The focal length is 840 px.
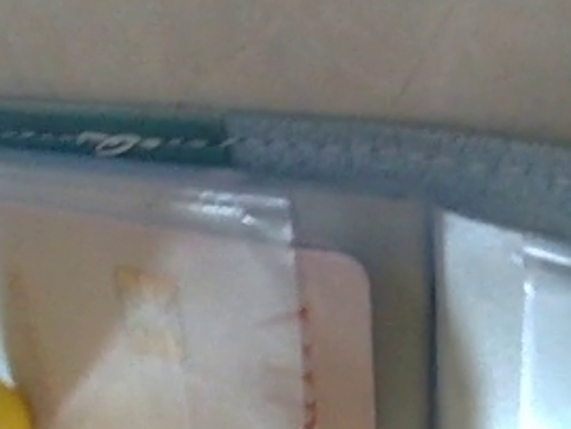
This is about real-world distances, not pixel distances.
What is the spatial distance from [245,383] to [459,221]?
0.03 meters

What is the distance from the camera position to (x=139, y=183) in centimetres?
9.1

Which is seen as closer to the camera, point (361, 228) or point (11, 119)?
point (361, 228)

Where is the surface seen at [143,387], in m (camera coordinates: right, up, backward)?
(-0.017, -0.021, -0.101)

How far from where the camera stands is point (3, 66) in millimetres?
104

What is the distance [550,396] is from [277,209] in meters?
0.03

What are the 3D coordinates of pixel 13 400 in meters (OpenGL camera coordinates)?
(-0.036, -0.025, -0.111)

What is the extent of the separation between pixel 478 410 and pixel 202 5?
1.94 inches

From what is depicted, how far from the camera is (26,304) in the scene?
0.349ft

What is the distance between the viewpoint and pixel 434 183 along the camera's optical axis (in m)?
0.08

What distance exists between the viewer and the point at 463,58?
0.08 m

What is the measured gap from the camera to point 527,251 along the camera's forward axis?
72 mm

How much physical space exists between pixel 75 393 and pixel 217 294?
1.23 inches

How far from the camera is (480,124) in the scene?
0.08 metres

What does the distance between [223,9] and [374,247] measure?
29mm

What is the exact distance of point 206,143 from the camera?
0.09 m

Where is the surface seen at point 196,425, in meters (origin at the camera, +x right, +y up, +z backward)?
(-0.011, -0.025, -0.099)

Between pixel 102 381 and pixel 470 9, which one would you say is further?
pixel 102 381

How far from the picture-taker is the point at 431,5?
7.6 centimetres

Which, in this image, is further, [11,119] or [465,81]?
[11,119]

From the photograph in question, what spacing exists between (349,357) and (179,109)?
0.108 ft
